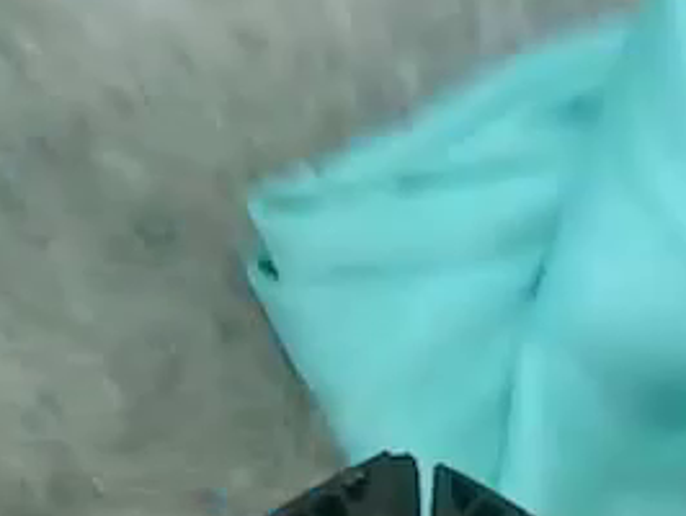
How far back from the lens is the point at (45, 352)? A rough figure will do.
20 centimetres, roughly.
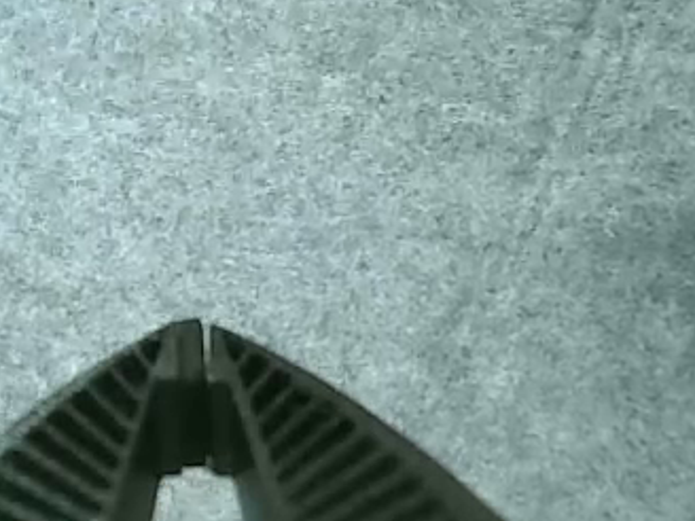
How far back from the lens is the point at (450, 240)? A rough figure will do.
27 centimetres, roughly.
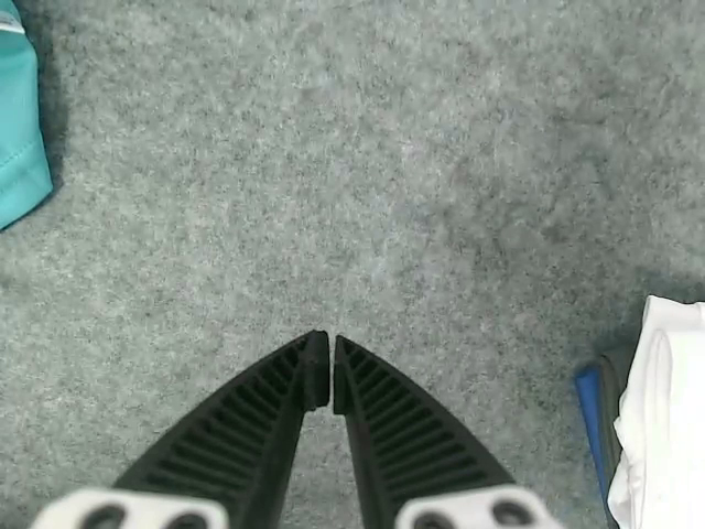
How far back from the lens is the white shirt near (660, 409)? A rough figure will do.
20 centimetres, roughly.
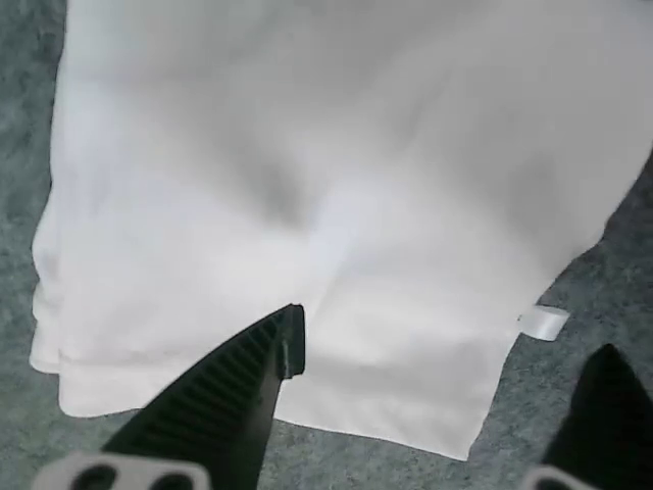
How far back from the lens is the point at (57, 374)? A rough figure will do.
18 centimetres, roughly.
